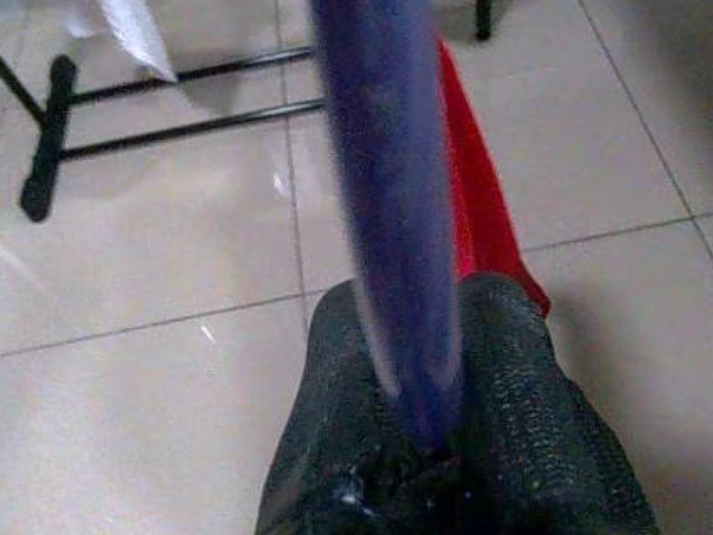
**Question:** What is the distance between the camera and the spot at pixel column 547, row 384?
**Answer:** 6.5 cm.

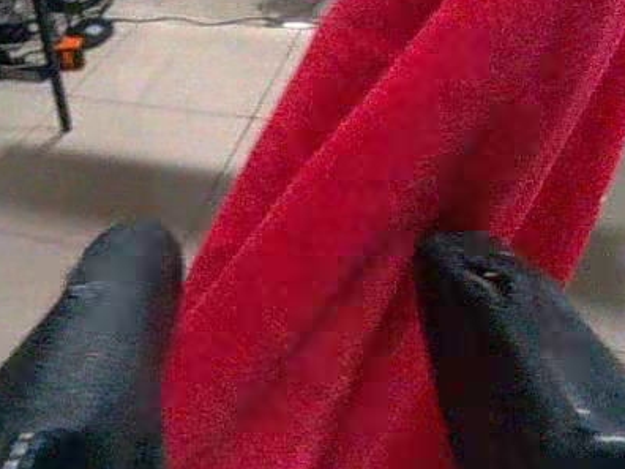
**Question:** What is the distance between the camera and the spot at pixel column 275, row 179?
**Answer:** 10.7 cm.

